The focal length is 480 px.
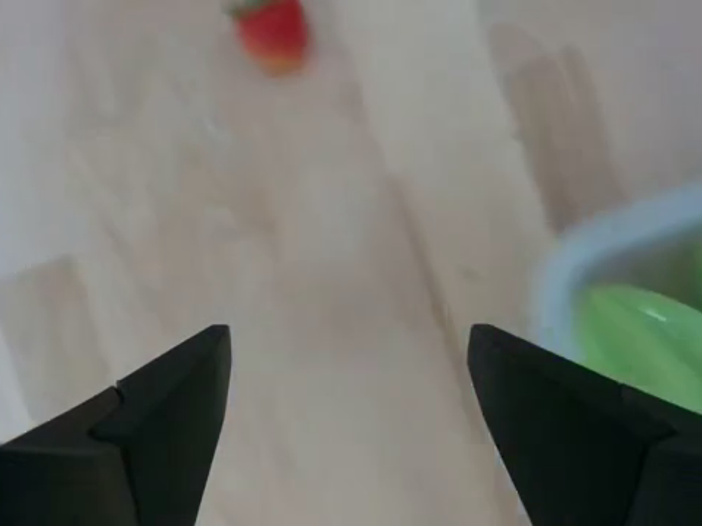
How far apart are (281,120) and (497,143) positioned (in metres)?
0.082

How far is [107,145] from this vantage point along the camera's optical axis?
19.6cm

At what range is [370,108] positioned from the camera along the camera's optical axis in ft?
0.592

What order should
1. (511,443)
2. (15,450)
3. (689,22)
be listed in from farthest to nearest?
(689,22) → (511,443) → (15,450)

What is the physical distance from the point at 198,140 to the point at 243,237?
0.044 metres

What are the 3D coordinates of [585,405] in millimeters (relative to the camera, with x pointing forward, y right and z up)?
(71, 34, -21)

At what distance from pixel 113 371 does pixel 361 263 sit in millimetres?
121

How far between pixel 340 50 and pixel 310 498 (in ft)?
0.586

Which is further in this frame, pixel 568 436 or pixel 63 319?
pixel 63 319

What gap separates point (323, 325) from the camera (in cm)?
18.8

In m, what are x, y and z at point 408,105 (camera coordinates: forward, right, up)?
(0.179, 0.021, 0.058)

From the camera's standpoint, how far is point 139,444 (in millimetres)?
59

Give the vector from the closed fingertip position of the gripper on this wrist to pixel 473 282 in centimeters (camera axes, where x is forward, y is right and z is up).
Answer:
(7.0, 4.4, 1.3)

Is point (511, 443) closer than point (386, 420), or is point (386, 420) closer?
point (511, 443)

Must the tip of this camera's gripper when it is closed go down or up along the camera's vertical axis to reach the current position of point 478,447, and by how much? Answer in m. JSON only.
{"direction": "down", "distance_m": 0.050}

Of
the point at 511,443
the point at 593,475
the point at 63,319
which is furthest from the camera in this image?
the point at 63,319

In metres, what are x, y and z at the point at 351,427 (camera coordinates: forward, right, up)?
(0.188, 0.000, -0.065)

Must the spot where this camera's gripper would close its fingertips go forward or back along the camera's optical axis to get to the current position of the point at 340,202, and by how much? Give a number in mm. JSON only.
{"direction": "forward", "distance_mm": 74}

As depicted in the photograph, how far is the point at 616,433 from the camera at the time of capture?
2.57 inches

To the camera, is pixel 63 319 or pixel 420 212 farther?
pixel 63 319

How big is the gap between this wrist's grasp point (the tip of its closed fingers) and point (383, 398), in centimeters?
8.4

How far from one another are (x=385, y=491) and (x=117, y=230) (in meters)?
0.156

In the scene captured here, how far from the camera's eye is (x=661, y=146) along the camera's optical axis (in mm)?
168

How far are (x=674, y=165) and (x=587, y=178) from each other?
0.027 m

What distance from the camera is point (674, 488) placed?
5.7cm

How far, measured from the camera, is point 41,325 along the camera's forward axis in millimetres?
205

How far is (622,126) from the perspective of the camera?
169 mm
